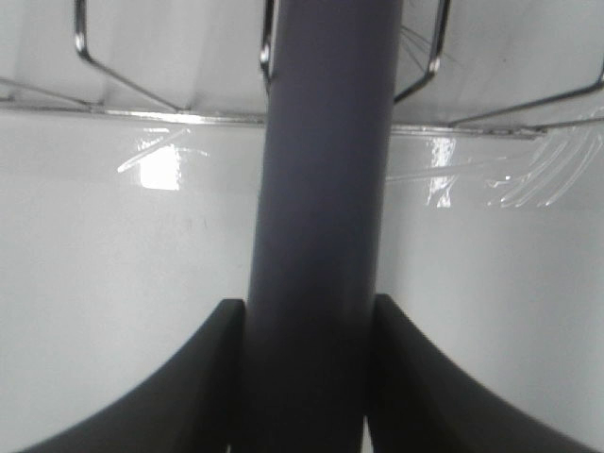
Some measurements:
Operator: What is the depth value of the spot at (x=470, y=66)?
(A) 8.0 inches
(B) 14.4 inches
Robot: A
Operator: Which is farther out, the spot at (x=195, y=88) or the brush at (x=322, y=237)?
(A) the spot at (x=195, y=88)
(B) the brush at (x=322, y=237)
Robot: A
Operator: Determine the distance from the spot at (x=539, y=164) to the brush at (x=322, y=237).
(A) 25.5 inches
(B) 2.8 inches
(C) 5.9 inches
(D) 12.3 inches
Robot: C
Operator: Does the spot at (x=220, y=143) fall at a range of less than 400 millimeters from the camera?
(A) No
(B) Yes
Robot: B
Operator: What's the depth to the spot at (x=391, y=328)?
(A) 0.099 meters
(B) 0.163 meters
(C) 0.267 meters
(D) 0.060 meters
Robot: A
